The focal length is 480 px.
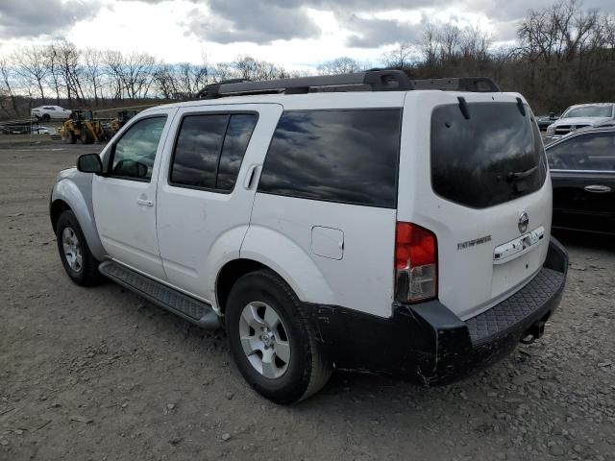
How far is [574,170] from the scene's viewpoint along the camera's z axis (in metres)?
5.93

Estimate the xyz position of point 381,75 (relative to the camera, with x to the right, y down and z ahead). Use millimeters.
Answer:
(384, -811, 2484)

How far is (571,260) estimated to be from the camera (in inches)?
218

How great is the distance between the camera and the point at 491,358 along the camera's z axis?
238 centimetres

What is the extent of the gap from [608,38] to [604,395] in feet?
237

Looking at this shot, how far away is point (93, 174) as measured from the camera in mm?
4359

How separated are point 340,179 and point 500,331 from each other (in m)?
1.12

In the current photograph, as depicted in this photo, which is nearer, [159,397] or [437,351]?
[437,351]

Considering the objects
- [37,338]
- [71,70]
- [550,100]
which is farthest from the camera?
[71,70]

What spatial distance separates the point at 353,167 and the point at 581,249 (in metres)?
4.93

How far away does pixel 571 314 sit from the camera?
4070 mm

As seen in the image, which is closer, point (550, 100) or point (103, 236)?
point (103, 236)

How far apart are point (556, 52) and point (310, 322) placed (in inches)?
2965

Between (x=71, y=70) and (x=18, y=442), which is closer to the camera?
(x=18, y=442)

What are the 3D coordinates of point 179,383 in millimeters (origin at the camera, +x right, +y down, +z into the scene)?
(-851, 1016, 3152)

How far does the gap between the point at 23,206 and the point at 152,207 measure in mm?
7571

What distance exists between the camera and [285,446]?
8.38 ft

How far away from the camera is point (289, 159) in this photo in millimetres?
2641

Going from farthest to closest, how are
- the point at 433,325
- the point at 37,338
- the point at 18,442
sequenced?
the point at 37,338 > the point at 18,442 > the point at 433,325

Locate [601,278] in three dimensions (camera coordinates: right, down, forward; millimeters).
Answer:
(3048, 494, 4938)

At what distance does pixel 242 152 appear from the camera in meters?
2.91

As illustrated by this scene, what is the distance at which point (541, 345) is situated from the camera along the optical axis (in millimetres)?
3570

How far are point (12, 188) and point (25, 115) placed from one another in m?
63.5
